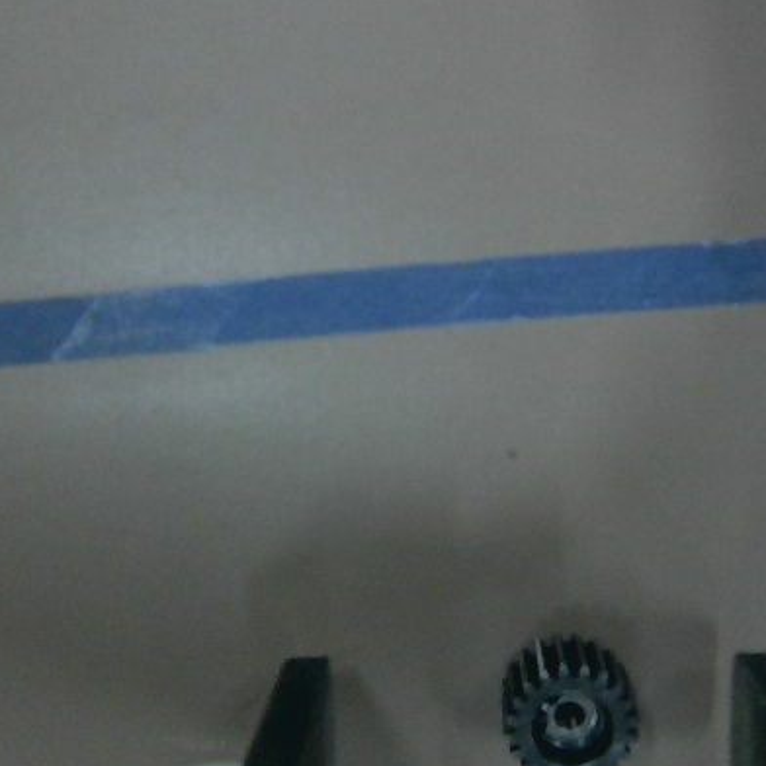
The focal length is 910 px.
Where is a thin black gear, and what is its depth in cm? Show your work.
Location: (567, 706)
Edge pixels: (503, 709), (636, 709)
Apparent size = 636 − 503 = 133 px
Real size ≈ 2.2 cm
Depth = focal length × real size ÷ apparent size = 910 × 2.2 ÷ 133 = 15.1 cm
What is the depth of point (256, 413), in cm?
14.6
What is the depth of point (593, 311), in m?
0.143
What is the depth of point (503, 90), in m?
0.137
